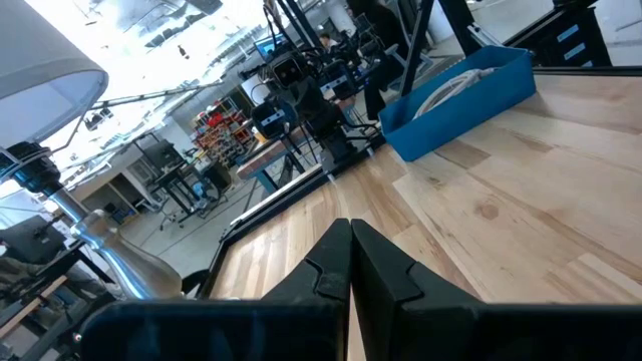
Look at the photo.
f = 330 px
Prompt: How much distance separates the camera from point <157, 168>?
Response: Estimated at 4.63 meters.

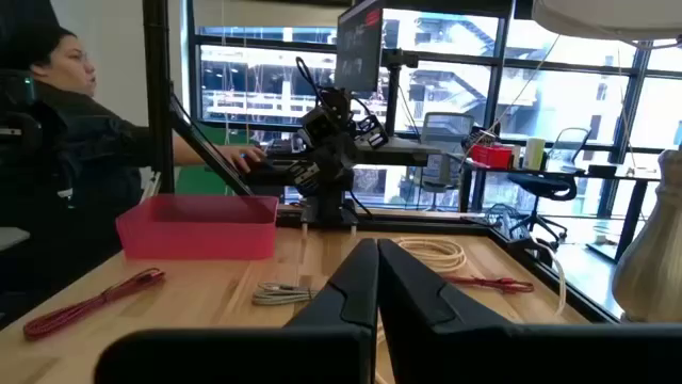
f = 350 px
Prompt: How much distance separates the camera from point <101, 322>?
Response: Estimated at 0.40 meters.

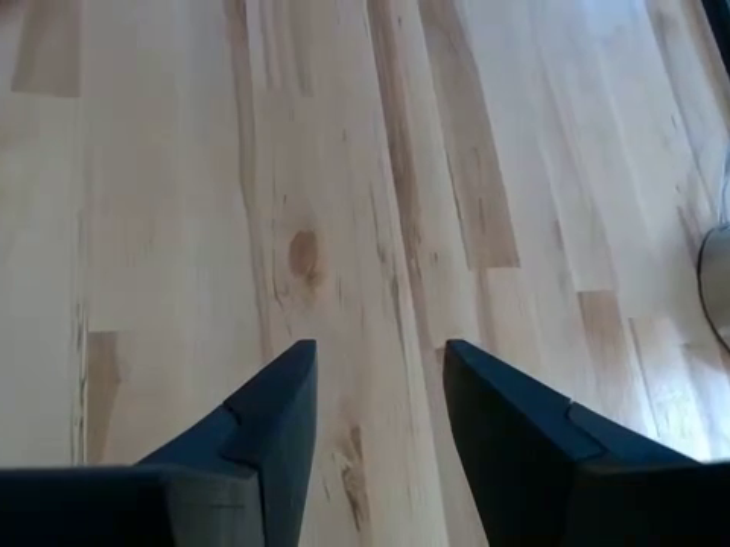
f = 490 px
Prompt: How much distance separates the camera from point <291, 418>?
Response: Estimated at 0.07 meters.

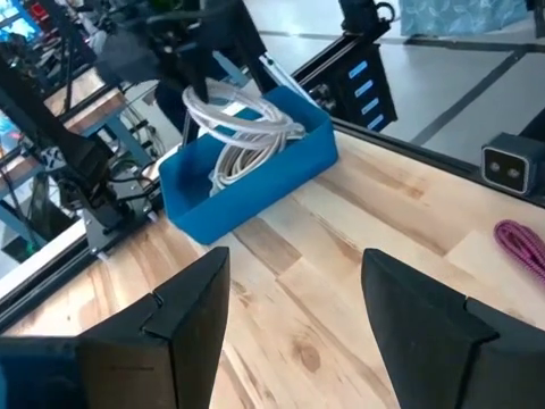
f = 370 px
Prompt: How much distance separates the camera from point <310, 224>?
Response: Estimated at 0.47 meters.

